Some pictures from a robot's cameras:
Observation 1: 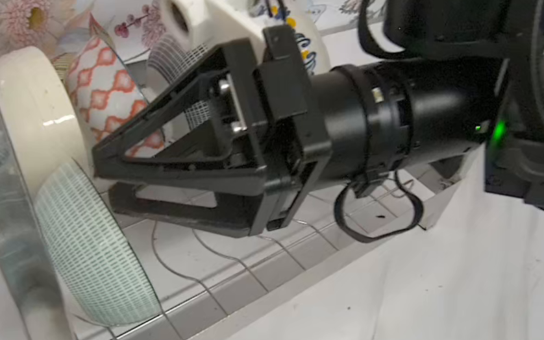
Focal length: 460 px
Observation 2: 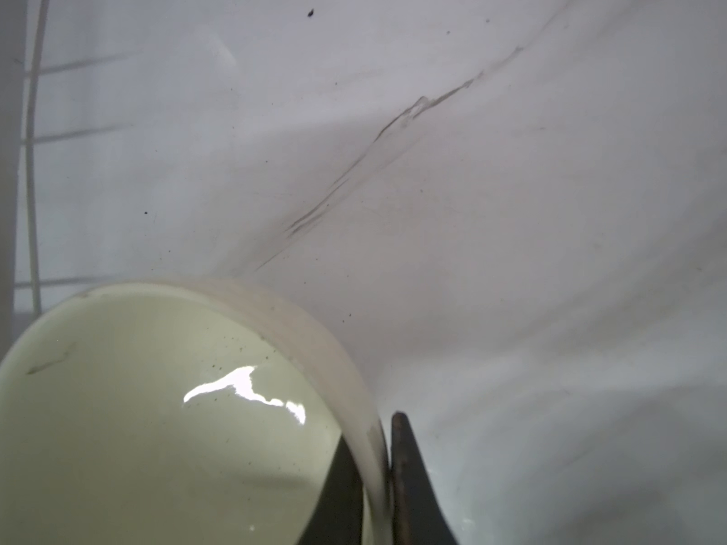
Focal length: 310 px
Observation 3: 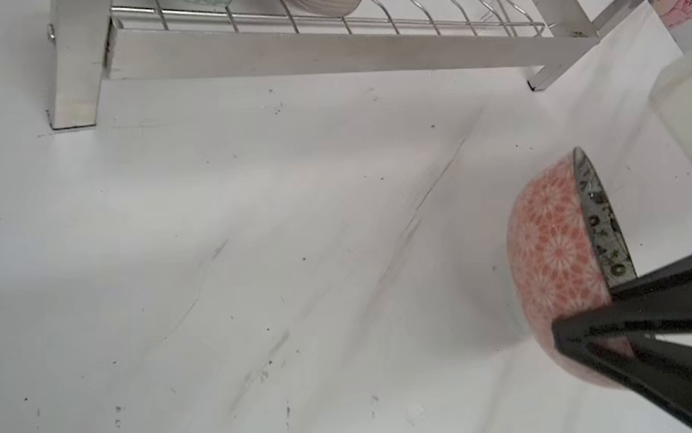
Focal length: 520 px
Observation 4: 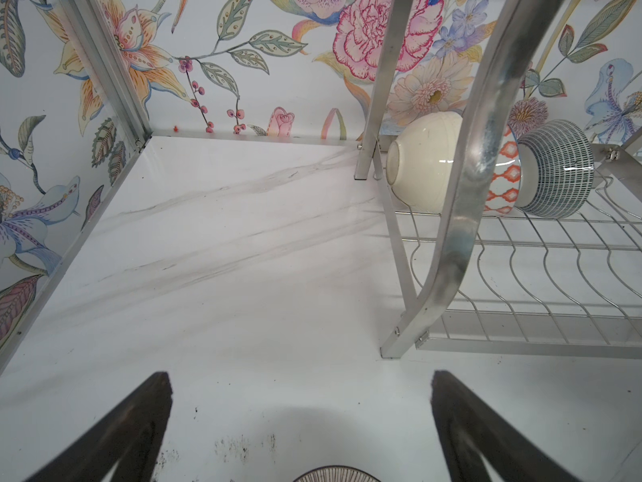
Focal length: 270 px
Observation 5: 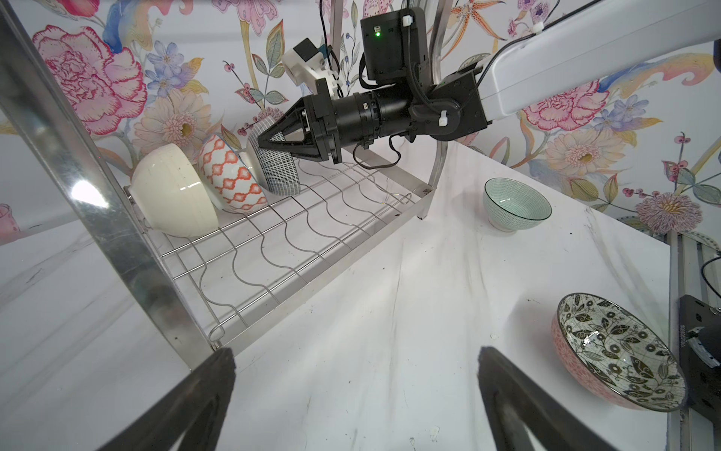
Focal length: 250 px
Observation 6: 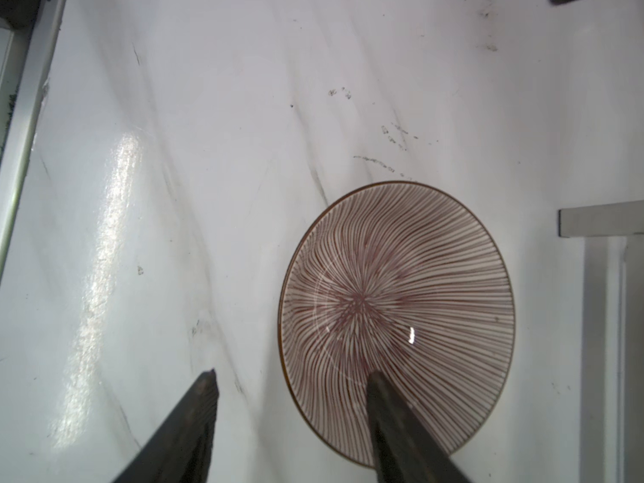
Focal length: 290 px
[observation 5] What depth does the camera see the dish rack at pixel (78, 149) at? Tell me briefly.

Close to 13.5cm.

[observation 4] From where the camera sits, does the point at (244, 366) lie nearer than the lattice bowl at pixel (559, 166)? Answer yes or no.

Yes.

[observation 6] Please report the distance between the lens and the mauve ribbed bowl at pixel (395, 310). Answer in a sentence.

The mauve ribbed bowl at pixel (395, 310) sits about 18.3cm away.

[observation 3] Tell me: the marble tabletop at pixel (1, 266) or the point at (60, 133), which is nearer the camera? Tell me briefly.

Looks like the marble tabletop at pixel (1, 266).

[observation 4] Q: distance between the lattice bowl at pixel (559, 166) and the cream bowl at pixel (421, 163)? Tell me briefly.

Around 15.2cm.

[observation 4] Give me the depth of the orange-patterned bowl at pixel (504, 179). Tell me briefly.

Roughly 30.5cm.

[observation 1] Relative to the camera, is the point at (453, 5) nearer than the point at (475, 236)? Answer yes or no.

Yes.

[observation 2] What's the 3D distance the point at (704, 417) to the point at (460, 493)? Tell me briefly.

Straight line: 10.6cm.

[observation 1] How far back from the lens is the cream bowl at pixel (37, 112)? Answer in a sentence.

It's 30.3cm away.

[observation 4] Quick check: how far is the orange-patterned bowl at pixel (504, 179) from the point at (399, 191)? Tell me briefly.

Best guess: 10.8cm.

